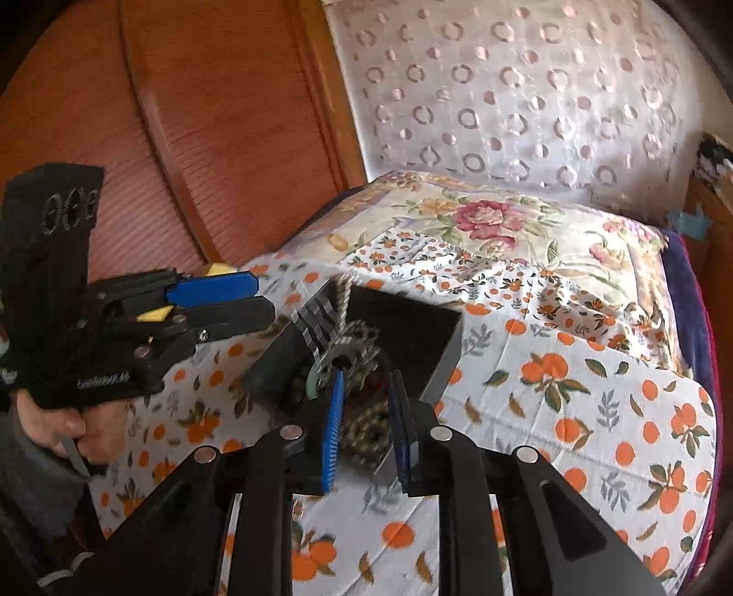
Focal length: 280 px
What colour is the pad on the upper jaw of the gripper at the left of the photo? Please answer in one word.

Blue

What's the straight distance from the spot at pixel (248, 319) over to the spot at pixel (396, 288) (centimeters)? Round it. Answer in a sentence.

The distance from the spot at pixel (248, 319) to the spot at pixel (396, 288) is 21 centimeters.

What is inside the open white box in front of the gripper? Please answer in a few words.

The box is black; it holds tangled, beaded-looking strands.

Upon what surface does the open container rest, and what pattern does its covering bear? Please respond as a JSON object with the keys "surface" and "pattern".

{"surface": "bed", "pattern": "orange fruit and leaves"}

